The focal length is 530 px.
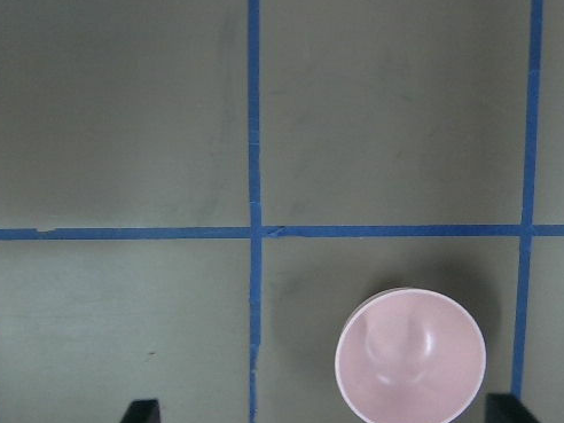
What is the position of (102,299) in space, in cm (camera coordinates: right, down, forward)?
(-15.8, 7.8, 46.8)

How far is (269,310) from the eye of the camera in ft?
1.547

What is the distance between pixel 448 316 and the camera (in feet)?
1.462

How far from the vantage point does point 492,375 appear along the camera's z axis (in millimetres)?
482

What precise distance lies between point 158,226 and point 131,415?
13.22 inches

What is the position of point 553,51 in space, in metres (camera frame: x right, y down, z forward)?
(0.227, -0.134, 0.447)

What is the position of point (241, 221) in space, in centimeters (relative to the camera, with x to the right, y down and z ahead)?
(-3.5, 0.9, 46.2)

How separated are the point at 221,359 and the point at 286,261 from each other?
10.6 cm

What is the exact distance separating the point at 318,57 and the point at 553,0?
0.200m

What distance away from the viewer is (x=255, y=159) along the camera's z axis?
0.456m

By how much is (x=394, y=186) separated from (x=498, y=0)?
17.4cm

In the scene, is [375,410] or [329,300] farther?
[329,300]

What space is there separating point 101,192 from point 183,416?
0.707 ft

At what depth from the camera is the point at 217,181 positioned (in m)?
0.457

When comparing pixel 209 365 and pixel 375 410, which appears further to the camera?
pixel 209 365

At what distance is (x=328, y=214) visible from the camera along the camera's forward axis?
0.462 meters

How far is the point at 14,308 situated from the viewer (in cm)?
46.8

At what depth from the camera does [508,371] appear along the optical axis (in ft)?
1.579

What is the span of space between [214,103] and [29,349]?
10.77 inches

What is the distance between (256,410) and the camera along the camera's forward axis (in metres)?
0.482
